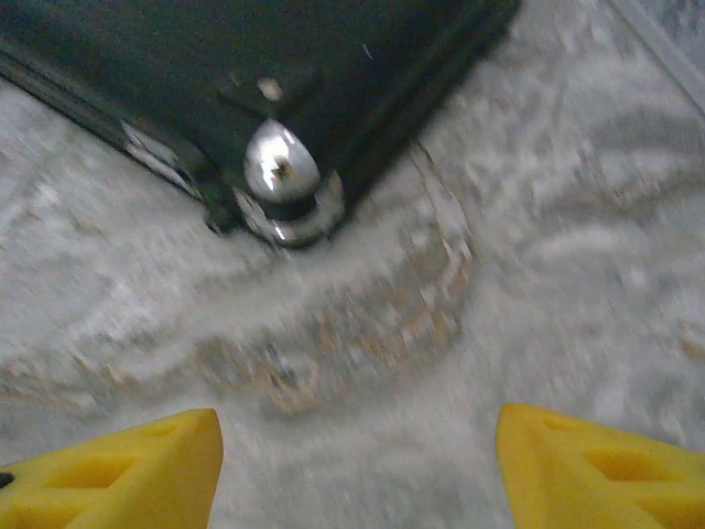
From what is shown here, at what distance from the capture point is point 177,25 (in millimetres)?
153

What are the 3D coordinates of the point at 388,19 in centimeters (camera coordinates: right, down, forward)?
(1.3, -9.0, 15.6)

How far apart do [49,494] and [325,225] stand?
0.373 feet

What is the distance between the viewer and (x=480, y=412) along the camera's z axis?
0.148m

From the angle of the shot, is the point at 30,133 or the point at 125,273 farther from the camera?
the point at 30,133

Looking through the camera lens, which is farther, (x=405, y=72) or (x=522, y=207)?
(x=522, y=207)

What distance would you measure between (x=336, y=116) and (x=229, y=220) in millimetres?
58

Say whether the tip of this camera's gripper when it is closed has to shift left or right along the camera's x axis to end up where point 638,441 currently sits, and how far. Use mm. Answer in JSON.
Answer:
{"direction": "right", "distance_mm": 47}

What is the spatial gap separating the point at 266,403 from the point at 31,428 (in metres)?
0.083

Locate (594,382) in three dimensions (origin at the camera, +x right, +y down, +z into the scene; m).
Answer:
(0.086, 0.042, 0.152)

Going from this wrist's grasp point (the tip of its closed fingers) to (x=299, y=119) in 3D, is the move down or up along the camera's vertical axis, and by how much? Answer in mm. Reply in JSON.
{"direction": "up", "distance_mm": 80}

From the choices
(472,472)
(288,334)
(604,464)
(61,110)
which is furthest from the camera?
(61,110)

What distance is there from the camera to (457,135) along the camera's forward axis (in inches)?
8.27

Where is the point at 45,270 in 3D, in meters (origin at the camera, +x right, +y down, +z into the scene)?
(-0.130, 0.002, 0.180)

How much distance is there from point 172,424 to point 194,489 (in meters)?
0.013

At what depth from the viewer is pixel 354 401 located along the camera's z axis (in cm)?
15.1

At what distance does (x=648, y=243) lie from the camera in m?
0.178

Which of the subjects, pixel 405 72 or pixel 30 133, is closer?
pixel 405 72

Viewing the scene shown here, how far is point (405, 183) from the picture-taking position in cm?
19.6

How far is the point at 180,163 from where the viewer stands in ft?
0.451

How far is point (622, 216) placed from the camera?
0.185 m

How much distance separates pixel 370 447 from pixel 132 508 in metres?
0.095

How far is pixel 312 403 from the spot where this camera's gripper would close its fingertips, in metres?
0.062

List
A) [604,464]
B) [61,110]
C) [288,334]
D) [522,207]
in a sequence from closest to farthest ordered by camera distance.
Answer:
[604,464] < [288,334] < [522,207] < [61,110]

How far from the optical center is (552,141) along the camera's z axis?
0.678ft

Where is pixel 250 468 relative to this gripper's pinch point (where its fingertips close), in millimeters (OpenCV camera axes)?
(-35, 32, 49)

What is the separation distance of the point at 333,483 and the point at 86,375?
99 mm
